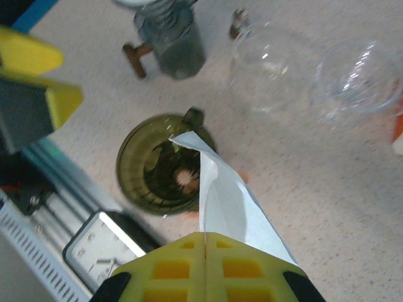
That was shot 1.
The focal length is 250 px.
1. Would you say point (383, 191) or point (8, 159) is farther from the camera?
point (8, 159)
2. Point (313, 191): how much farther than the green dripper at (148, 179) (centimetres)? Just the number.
8.6
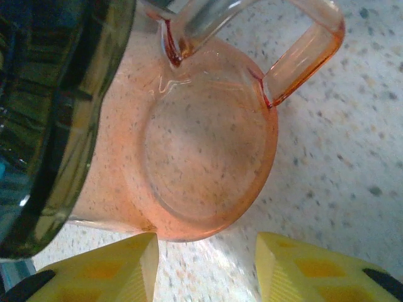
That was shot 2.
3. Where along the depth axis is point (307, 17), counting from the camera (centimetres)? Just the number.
11.7
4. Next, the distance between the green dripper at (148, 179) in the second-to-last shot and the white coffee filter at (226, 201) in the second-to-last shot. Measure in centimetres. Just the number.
15.1
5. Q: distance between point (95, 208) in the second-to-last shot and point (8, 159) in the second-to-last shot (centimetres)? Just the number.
17.6
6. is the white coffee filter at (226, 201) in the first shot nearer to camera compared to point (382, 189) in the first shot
Yes
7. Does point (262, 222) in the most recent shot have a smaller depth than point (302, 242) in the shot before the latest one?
Yes
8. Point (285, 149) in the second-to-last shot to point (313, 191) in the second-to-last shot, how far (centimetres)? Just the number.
7.6
